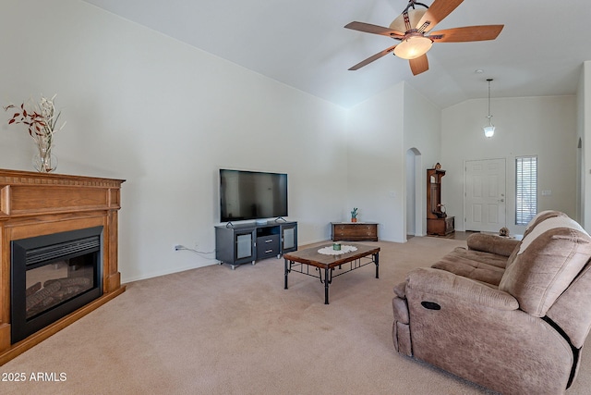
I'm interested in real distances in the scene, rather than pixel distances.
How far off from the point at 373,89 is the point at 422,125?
1778 millimetres

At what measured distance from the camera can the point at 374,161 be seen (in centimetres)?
643

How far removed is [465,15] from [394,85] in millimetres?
2238

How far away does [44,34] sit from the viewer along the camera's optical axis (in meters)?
2.83

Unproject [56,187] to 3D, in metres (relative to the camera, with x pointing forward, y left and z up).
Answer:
(2.31, 1.97, 0.08)

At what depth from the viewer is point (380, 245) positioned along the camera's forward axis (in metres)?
5.68

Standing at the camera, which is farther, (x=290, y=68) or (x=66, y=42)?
(x=290, y=68)

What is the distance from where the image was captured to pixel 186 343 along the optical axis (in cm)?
206

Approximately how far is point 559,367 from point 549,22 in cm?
444

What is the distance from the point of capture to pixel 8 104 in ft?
8.61

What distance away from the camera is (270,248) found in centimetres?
447

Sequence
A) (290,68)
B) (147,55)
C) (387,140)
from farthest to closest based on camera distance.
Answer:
(387,140) > (290,68) > (147,55)

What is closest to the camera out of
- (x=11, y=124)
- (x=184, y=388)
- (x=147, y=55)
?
(x=184, y=388)

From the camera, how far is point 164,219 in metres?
3.75

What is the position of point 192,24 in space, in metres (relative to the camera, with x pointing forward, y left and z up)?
(3.57, 1.31, 2.20)

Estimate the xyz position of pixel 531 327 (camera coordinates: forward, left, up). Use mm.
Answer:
(1368, -1153, -632)

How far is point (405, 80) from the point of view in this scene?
5.87 metres

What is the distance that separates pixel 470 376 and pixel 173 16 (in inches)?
175

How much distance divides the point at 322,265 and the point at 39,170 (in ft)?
9.09

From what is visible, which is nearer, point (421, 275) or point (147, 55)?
point (421, 275)

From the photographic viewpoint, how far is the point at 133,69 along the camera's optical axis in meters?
3.46

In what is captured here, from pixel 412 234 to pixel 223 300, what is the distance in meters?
5.59
